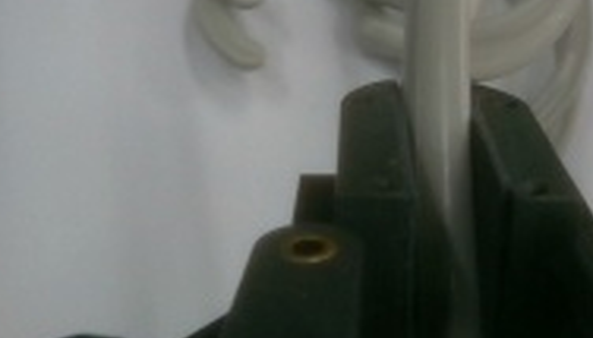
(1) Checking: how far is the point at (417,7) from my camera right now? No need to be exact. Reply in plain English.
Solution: About 0.10m.
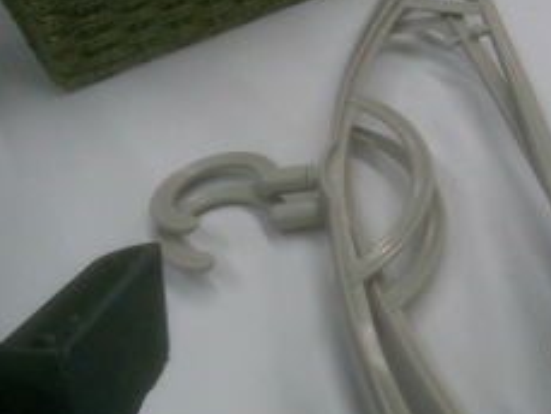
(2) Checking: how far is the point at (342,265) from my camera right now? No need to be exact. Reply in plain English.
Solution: About 0.21m.
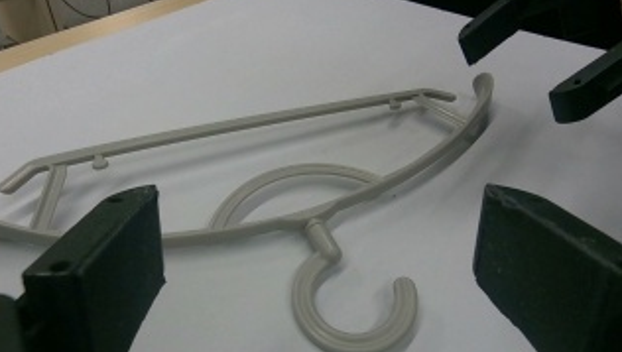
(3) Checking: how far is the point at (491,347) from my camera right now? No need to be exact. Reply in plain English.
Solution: About 0.22m.
